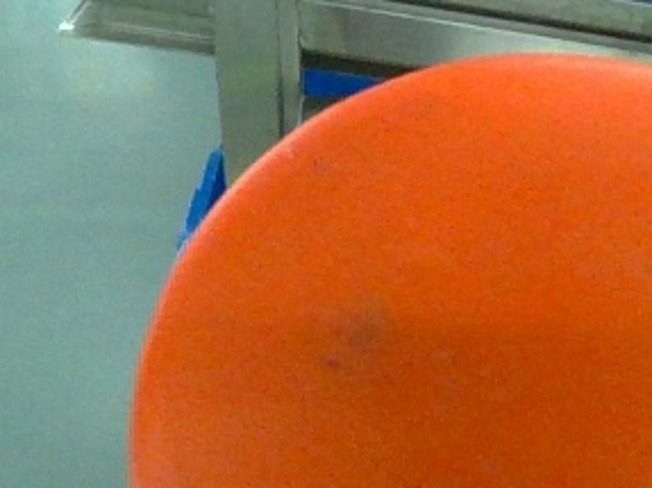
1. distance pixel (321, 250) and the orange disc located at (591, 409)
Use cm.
Around 2.3 cm
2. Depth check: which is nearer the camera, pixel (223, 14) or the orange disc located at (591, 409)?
The orange disc located at (591, 409)
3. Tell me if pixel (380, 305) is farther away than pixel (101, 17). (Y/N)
N
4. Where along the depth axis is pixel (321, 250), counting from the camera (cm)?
Around 7.1 cm
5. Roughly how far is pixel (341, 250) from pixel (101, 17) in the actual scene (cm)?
Around 74.5 cm
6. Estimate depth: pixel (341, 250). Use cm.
Around 7.0 cm
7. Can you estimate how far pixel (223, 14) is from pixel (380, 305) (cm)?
Around 64.5 cm
